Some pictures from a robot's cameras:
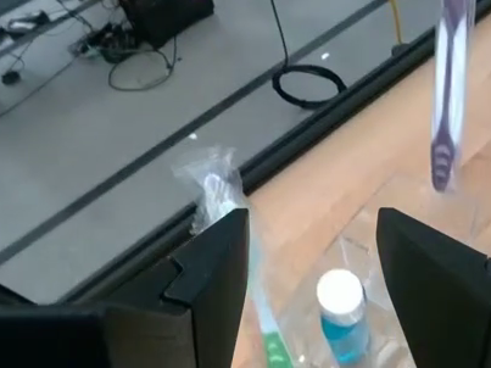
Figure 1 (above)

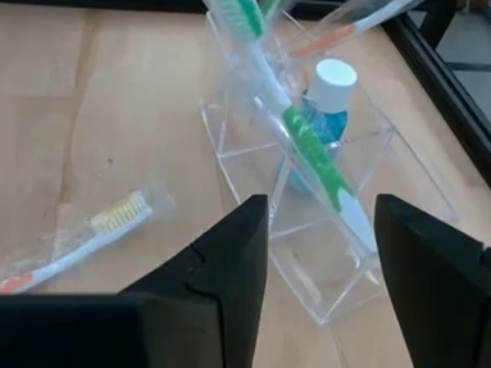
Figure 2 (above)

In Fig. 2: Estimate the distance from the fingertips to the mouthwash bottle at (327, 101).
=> Something like 11.3 cm.
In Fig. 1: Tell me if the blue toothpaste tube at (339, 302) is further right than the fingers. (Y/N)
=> Y.
